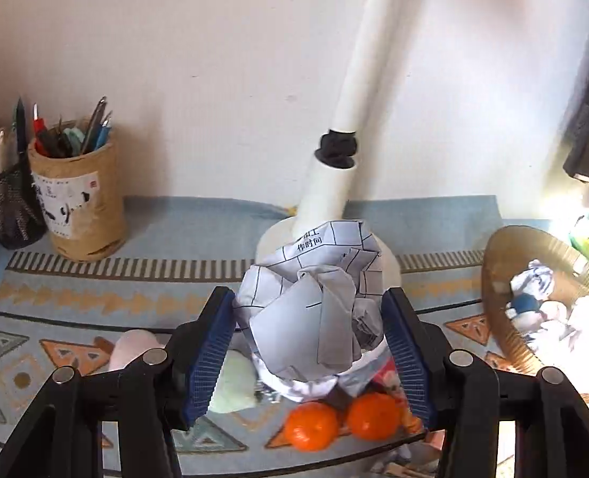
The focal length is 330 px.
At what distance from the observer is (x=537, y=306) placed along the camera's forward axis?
305mm

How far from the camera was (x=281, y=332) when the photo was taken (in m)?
0.10

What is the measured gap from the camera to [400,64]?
0.31 m

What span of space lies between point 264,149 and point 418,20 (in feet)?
0.75

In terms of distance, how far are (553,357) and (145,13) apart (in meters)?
0.50

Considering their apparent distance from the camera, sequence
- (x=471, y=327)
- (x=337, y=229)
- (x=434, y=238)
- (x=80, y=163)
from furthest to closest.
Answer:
(x=434, y=238)
(x=471, y=327)
(x=80, y=163)
(x=337, y=229)

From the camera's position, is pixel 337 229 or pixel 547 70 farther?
pixel 547 70

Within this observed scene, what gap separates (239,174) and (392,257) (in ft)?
0.66

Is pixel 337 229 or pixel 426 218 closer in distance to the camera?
pixel 337 229

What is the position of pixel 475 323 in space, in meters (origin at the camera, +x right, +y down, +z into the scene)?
(0.205, 0.102, 0.326)

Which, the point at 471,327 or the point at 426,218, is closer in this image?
the point at 471,327

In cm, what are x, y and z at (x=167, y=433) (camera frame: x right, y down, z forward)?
(-2.7, 4.1, 5.7)

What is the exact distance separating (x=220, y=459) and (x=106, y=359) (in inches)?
4.82

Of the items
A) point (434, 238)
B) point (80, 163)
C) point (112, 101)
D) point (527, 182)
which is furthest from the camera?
point (527, 182)

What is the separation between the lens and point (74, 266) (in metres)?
0.29

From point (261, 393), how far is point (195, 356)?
0.19 meters

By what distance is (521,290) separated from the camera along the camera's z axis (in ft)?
1.11

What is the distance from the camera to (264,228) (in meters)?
0.39

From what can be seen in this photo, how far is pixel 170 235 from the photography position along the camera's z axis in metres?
0.35

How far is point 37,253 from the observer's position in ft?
0.93

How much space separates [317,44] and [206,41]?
0.11 metres

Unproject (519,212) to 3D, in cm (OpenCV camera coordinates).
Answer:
(43.8, -4.3, 53.0)

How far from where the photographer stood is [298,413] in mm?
204
